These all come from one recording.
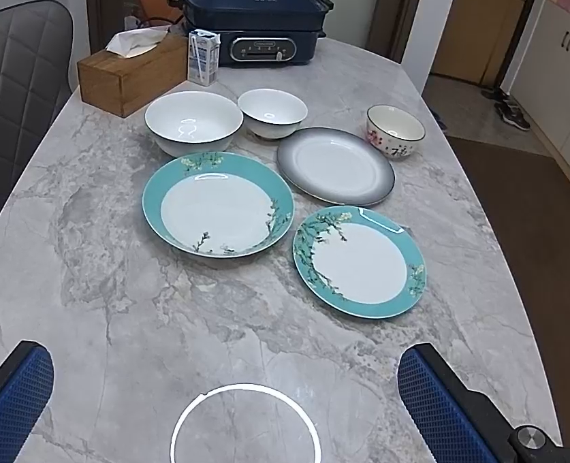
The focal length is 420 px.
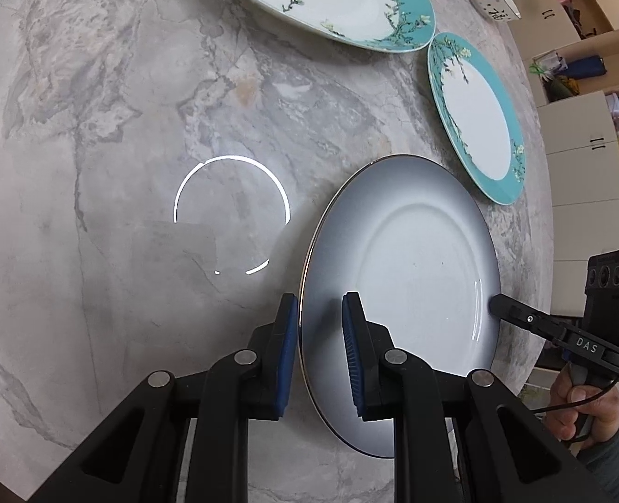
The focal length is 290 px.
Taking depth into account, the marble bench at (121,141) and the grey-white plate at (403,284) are 195 millimetres apart.
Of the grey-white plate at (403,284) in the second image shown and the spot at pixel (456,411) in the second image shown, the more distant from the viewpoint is the grey-white plate at (403,284) in the second image shown.
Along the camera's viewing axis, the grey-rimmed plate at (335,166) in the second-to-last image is 801 millimetres out.
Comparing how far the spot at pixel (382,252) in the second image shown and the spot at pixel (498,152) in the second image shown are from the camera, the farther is the spot at pixel (498,152) in the second image shown.
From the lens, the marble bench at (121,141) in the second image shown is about 122 millimetres away.
